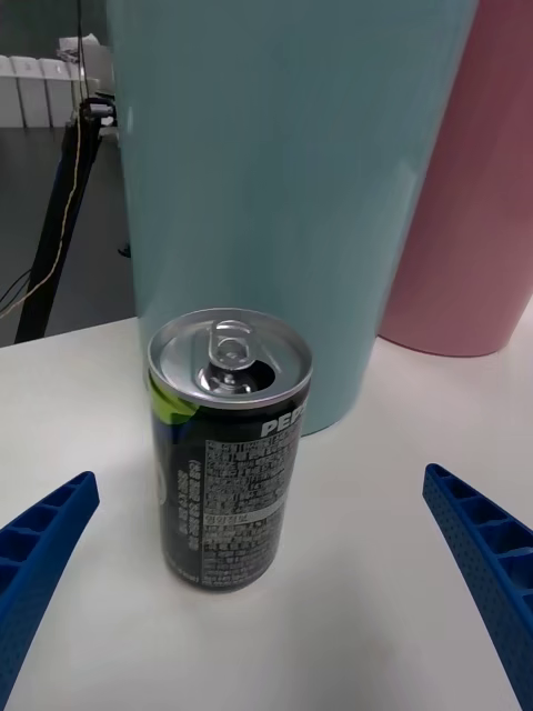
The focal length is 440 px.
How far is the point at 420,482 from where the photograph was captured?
233 mm

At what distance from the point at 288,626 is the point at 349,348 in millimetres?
130

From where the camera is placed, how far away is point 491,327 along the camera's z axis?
328 millimetres

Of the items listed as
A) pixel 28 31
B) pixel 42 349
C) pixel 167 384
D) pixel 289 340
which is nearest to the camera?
pixel 167 384

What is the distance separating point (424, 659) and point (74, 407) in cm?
21.5

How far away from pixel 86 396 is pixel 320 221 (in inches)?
7.11

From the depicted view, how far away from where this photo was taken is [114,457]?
0.231 metres

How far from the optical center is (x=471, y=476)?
0.240 m

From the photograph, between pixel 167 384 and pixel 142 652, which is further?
pixel 142 652

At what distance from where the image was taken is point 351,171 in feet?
0.537

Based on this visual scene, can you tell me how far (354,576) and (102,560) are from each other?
10.8 cm

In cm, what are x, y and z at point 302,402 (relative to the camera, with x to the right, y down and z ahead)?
(1.1, 1.4, 13.3)

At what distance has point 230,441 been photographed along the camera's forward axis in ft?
0.409

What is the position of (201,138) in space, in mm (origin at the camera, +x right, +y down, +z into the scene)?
(-23, -79, 156)

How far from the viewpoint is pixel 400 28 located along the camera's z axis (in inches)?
5.52

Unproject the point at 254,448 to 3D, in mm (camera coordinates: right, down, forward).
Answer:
(-3, 27, 129)

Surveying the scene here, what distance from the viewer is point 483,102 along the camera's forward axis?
0.794 ft

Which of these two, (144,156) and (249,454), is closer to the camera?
(249,454)

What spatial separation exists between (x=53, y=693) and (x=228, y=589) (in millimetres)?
66

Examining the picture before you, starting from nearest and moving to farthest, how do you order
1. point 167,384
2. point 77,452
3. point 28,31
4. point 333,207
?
point 167,384, point 333,207, point 77,452, point 28,31

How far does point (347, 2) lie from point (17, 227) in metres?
3.169

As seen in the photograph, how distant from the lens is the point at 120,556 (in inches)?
7.33

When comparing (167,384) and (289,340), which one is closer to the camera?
(167,384)
